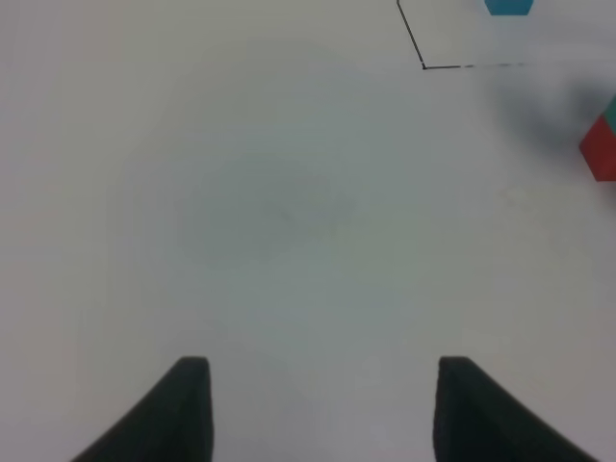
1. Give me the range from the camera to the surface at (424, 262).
16.5 inches
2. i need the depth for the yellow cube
Yellow cube not found
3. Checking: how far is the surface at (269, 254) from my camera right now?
16.3 inches
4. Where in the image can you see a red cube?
(601, 149)
